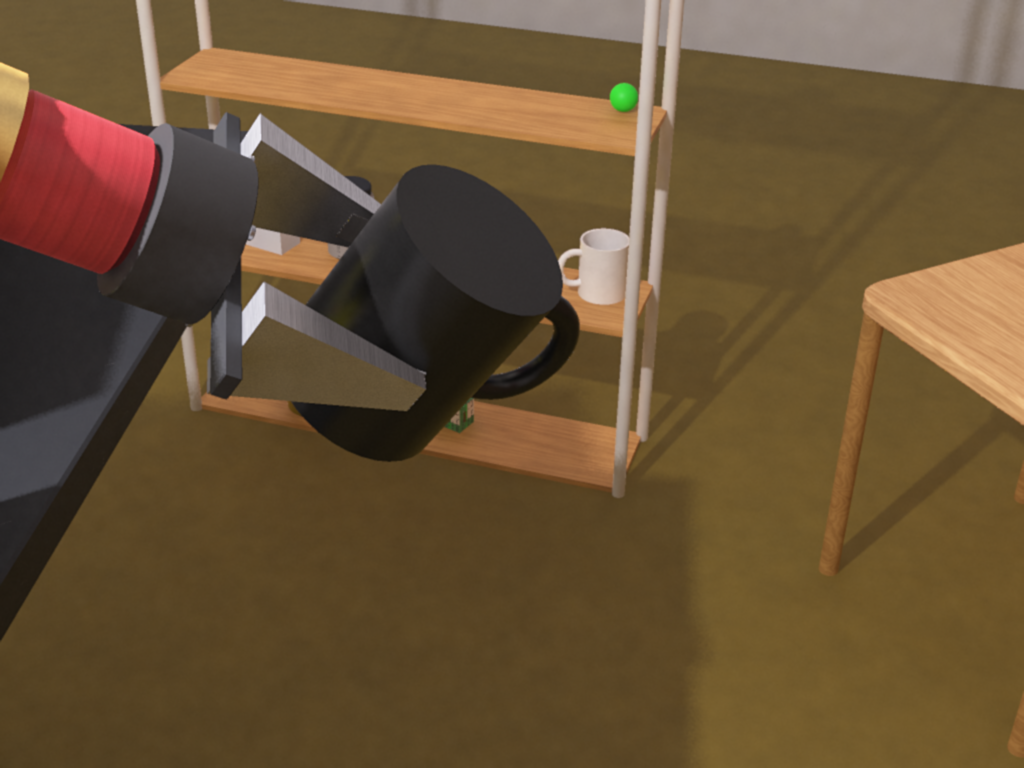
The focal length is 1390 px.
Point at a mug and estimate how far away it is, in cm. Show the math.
Position in the image: (443, 306)
Edges: (347, 450), (525, 214)
Apparent size = sqrt((525 - 347)**2 + (450 - 214)**2) = 296 px
True size ~ 10.4 cm
Distance = focal length * true size / apparent size = 1390 * 10.4 / 296 = 48.8 cm
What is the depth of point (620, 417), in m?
2.069
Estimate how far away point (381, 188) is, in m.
3.075
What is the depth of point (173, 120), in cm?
338.2
